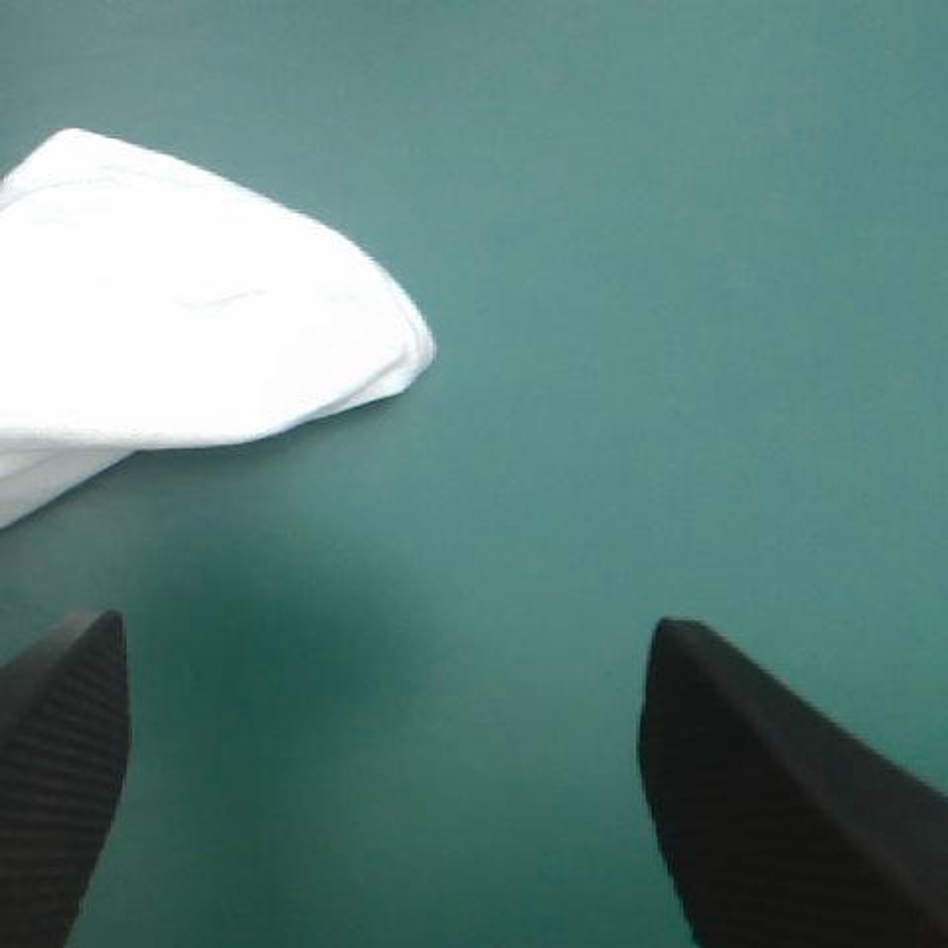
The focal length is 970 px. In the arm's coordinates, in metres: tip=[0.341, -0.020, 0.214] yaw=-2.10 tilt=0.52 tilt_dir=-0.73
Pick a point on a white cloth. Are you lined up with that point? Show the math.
White cloth: at (127, 305)
Going straight down, the gripper lands at: (321, 626)
Offset right in the picture ≈ -0.050 m
Offset up in the picture ≈ 0.075 m
Picture right, in the arm's axes = (cos(yaw), sin(yaw)) = (cos(-2.10), sin(-2.10)) = (-0.505, -0.863)
Picture up, in the arm's axes = (-sin(yaw), cos(yaw)) = (0.863, -0.505)
Move = offset right × picture right + offset up × picture up = -0.050 × (-0.505, -0.863) + 0.075 × (0.863, -0.505) = (0.090, 0.005) m
New position = tip + move = (0.341, -0.020) + (0.090, 0.005) = (0.431, -0.015) m
Distance to move = √(0.090² + 0.005²) = 0.090 m
Lined up (within 0.02 m)? 0.090 ≥ 0.02, so no
